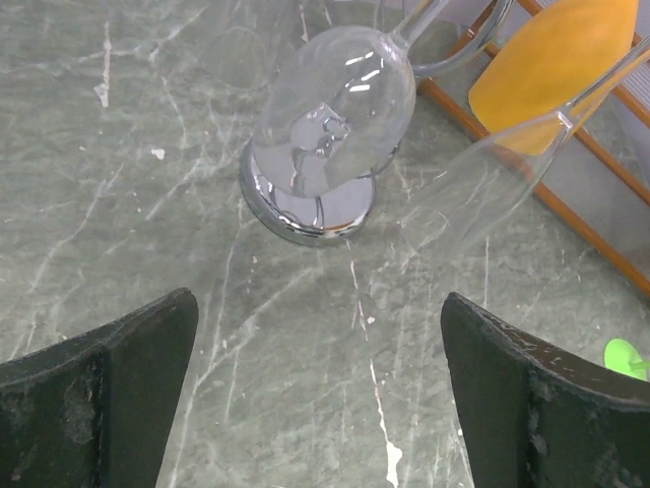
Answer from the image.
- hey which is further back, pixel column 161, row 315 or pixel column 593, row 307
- From the camera's viewpoint, the farther of pixel column 161, row 315 and pixel column 593, row 307 is pixel column 593, row 307.
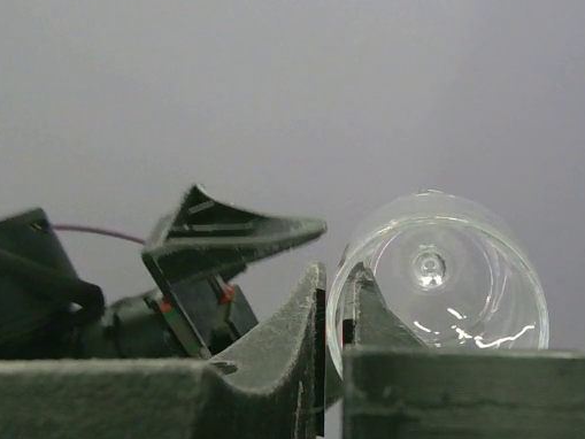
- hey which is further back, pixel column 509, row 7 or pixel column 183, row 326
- From the camera's viewpoint, the farther of pixel column 509, row 7 and pixel column 183, row 326 is pixel column 509, row 7.
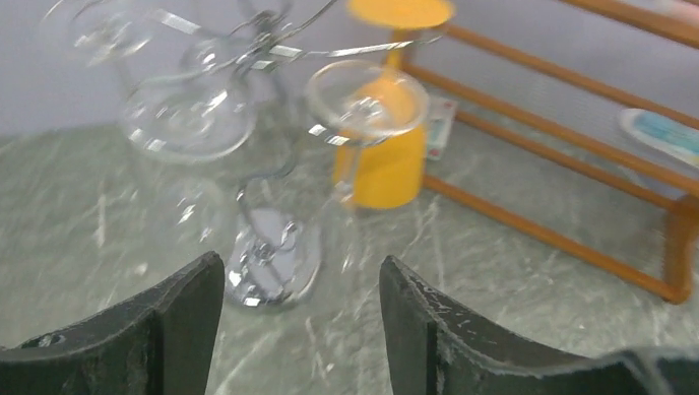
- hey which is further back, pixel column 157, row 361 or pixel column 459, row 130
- From the camera's viewpoint, the farther of pixel column 157, row 361 and pixel column 459, row 130 is pixel column 459, row 130.
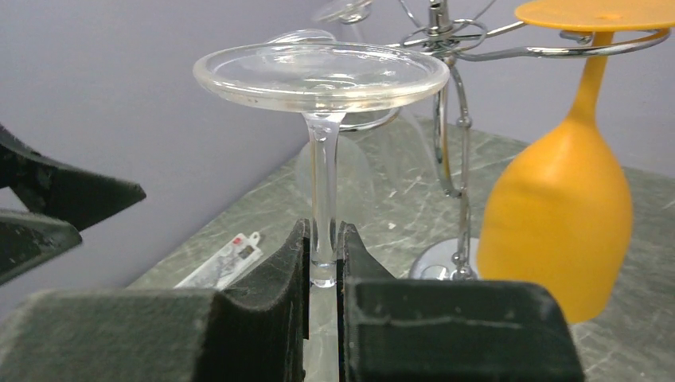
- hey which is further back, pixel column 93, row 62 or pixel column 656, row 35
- From the camera's viewpoint, the farther of pixel column 93, row 62 and pixel column 656, row 35 is pixel column 93, row 62.
